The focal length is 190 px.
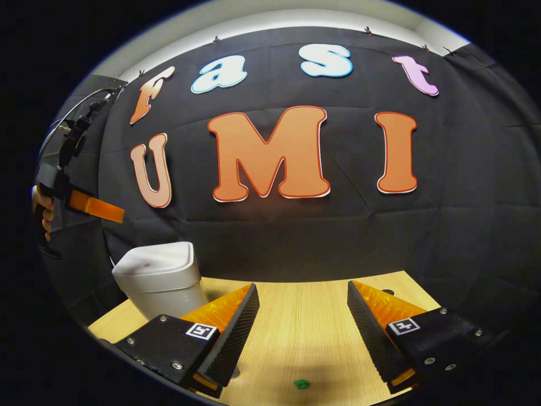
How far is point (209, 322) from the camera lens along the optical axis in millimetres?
85

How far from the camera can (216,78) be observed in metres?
0.500

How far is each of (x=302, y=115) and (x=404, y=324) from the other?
0.572m

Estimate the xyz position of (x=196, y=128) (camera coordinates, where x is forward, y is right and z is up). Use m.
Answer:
(0.529, -0.255, 0.277)

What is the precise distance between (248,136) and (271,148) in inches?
3.23

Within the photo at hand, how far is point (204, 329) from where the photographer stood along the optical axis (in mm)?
70

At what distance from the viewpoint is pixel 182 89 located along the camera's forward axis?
19.41 inches

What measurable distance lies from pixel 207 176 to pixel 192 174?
53 mm

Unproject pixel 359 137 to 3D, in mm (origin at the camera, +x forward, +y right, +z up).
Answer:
(488, 271, 235)

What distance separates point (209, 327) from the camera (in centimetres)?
7.3

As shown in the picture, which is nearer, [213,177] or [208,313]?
[208,313]

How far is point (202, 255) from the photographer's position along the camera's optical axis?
62.0cm

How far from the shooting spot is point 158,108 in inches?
19.12

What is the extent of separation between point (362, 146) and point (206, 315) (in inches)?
23.24

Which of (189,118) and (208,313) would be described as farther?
(189,118)

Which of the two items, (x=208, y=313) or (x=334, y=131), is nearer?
(x=208, y=313)

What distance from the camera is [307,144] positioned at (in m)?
0.512

